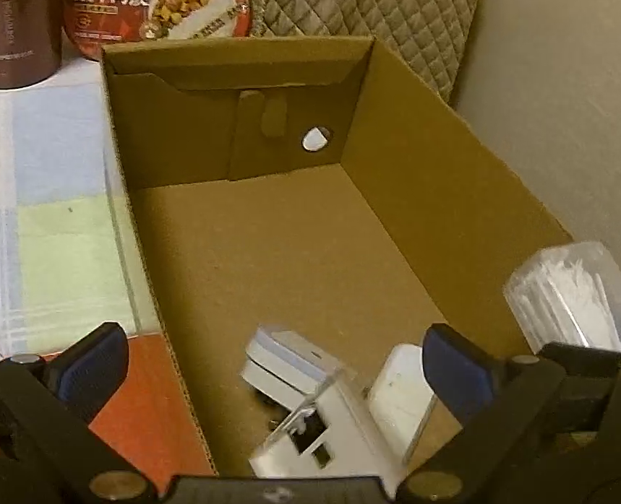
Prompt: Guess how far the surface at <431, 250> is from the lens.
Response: 388mm

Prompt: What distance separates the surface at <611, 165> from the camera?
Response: 728mm

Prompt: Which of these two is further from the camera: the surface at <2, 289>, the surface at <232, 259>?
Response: the surface at <232, 259>

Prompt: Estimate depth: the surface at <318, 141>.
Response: 463mm

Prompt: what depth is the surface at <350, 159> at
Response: 471mm

